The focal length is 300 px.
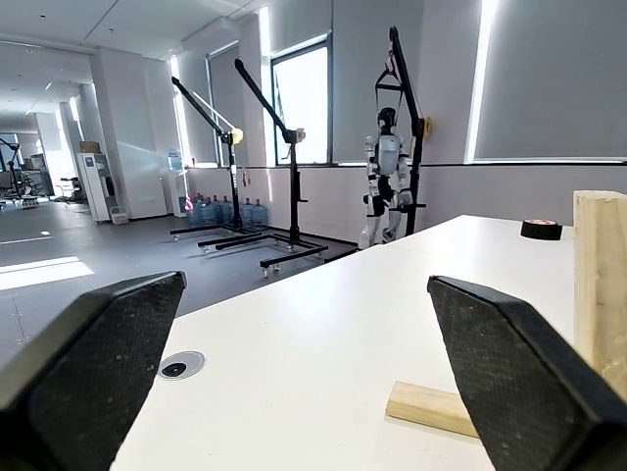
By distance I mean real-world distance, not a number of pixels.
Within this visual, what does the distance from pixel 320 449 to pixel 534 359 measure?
0.267 m

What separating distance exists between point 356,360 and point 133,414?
0.344 metres

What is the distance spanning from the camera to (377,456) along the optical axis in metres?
0.262

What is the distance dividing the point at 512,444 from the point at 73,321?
94 millimetres

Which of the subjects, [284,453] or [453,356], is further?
[284,453]

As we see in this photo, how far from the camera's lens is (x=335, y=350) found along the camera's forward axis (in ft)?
1.345

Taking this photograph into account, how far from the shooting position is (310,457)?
26.4 cm

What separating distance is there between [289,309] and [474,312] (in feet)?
1.526

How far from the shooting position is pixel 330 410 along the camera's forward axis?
0.313m

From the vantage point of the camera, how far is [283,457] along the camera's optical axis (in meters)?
0.266

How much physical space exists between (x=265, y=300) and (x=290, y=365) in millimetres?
195

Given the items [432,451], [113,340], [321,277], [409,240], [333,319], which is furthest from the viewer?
[409,240]

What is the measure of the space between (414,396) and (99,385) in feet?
1.009

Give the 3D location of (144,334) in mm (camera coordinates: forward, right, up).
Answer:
(77, -43, -20)

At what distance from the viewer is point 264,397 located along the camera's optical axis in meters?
0.333

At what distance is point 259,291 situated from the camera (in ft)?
1.946

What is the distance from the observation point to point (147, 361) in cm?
8.0

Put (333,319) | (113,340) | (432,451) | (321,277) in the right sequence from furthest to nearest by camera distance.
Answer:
(321,277), (333,319), (432,451), (113,340)

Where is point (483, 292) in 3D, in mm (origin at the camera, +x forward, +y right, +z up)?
(75, 43, -9)

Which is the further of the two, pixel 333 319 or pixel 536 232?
pixel 536 232

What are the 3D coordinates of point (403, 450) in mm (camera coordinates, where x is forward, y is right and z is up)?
(266, 80, -172)

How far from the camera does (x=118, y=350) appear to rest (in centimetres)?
6.7

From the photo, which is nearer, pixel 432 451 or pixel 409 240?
pixel 432 451
